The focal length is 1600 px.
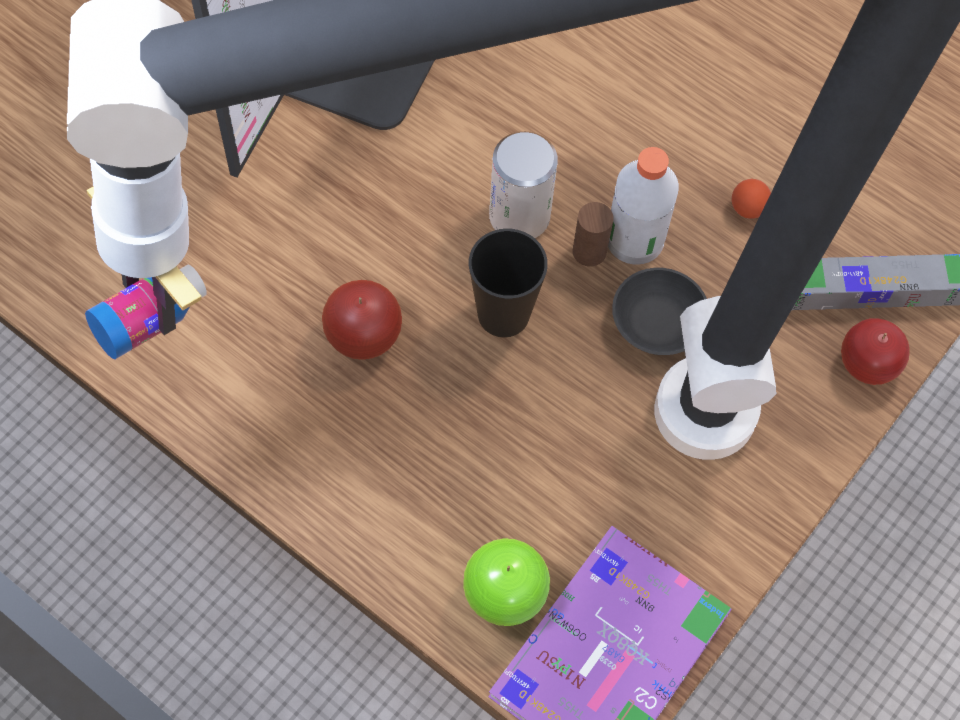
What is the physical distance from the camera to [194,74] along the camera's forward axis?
1.042 meters

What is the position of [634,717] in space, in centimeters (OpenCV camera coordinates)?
(14.4, 33.2, 149.0)

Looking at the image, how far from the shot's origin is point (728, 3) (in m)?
1.861

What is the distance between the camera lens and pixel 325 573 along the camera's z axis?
5.122 ft

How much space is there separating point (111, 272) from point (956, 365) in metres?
1.518

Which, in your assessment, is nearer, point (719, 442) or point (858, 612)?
point (719, 442)

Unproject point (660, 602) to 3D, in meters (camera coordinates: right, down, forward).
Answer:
(0.173, 0.233, 1.536)

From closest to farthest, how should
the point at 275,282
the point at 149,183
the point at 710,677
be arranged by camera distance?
the point at 149,183 < the point at 275,282 < the point at 710,677

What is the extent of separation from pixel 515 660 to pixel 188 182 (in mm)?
635

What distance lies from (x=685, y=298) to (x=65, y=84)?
0.729m

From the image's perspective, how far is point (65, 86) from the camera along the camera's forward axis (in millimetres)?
1790

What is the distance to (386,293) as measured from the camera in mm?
1619

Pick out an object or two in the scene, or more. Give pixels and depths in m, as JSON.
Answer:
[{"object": "bottle", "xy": [643, 207], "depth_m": 1.610}, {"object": "can", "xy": [523, 183], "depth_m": 1.612}]

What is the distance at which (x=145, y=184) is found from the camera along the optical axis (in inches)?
44.74

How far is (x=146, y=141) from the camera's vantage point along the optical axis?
1.076 m

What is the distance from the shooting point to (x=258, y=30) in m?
1.027

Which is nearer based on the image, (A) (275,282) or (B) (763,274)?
(B) (763,274)

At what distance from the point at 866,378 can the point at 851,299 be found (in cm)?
9.6
